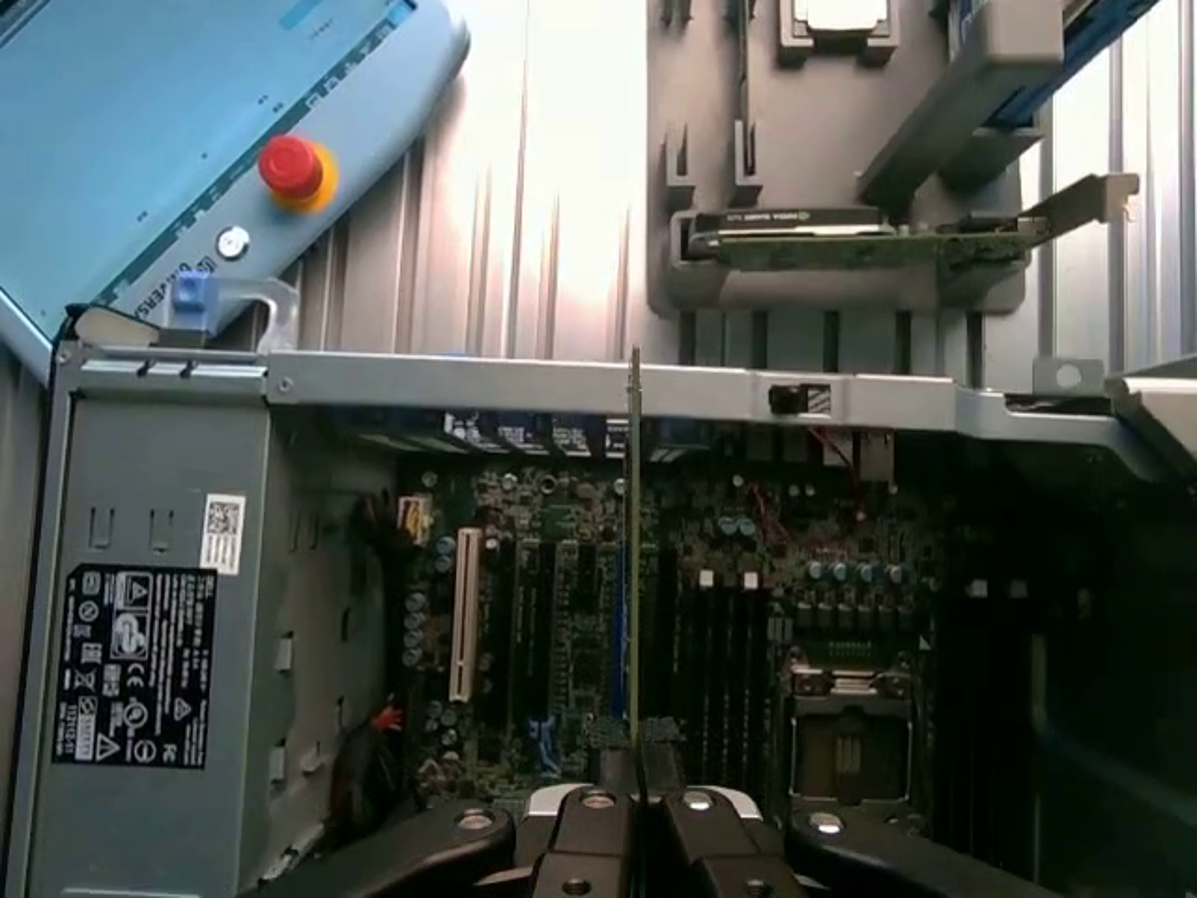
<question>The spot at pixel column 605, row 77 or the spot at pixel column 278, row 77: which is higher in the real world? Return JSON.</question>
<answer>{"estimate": "spot at pixel column 278, row 77"}</answer>
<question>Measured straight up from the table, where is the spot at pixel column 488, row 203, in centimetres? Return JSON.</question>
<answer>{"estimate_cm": 0.0}</answer>
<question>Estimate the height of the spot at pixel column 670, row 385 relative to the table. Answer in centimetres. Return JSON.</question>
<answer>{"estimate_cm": 16.0}</answer>
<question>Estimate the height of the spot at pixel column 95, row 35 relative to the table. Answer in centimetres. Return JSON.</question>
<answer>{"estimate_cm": 4.3}</answer>
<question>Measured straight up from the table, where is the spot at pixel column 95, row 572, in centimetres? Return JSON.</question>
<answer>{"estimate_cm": 16.4}</answer>
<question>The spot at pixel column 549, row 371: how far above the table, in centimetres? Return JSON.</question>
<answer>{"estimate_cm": 16.2}</answer>
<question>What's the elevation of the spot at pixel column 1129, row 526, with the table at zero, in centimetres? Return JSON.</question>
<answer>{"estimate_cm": 7.4}</answer>
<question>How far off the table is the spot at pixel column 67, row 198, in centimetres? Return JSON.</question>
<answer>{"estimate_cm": 3.7}</answer>
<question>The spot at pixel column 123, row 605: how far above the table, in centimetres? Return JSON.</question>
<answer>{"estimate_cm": 16.3}</answer>
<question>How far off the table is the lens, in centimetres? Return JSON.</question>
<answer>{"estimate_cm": 39.4}</answer>
